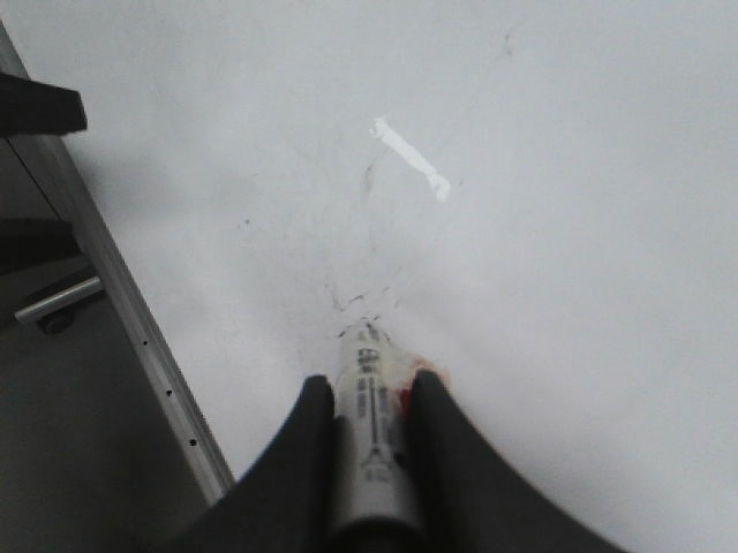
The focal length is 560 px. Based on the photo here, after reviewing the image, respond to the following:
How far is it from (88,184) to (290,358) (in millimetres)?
197

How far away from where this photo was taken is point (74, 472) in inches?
44.60

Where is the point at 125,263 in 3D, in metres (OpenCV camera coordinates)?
(-0.143, -0.001, 0.326)

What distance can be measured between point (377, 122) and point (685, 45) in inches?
4.41

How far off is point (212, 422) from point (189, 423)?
1.4 centimetres

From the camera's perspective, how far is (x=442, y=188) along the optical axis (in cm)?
21.6

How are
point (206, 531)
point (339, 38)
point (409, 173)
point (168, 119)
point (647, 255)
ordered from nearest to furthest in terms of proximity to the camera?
1. point (206, 531)
2. point (647, 255)
3. point (409, 173)
4. point (339, 38)
5. point (168, 119)

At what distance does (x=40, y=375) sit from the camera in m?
1.219

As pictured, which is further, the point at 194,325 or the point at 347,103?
the point at 194,325

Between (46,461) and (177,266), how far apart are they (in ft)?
3.595

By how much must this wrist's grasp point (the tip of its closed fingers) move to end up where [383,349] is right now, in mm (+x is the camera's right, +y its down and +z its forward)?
(3, 2, 109)

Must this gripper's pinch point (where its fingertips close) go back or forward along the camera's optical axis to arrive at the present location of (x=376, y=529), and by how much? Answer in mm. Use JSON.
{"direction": "back", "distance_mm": 38}

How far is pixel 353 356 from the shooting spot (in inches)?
8.81

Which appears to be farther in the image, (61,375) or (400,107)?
(61,375)

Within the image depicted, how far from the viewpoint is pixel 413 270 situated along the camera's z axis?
220mm

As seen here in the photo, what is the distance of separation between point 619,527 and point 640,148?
118mm

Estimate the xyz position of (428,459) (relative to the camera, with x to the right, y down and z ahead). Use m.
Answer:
(0.008, 0.029, 0.085)

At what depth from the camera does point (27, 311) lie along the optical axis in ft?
3.848

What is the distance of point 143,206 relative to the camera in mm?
320

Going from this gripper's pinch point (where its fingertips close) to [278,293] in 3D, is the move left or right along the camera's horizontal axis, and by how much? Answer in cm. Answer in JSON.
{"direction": "left", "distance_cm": 4.4}

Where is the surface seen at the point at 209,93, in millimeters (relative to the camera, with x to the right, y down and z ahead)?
(-85, -89, 295)

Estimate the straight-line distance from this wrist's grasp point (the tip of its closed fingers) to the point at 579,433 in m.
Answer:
0.095

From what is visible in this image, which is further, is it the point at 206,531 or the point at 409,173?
the point at 409,173

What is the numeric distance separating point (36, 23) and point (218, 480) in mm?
354

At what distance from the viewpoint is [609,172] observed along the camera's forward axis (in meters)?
0.184

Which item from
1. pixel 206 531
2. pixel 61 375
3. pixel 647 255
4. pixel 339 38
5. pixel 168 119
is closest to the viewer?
pixel 206 531

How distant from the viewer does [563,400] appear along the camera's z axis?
0.186 metres
